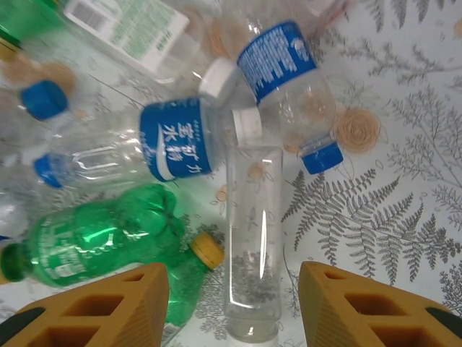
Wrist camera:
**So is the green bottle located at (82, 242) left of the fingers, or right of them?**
left

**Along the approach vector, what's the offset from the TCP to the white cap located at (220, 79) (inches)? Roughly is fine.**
about 6 inches

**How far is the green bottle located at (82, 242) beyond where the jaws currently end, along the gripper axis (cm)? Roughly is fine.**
about 9 centimetres

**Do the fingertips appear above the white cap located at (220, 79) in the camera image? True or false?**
false

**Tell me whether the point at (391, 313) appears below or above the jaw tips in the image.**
below

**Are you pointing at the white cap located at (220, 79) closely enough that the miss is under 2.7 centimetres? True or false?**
false

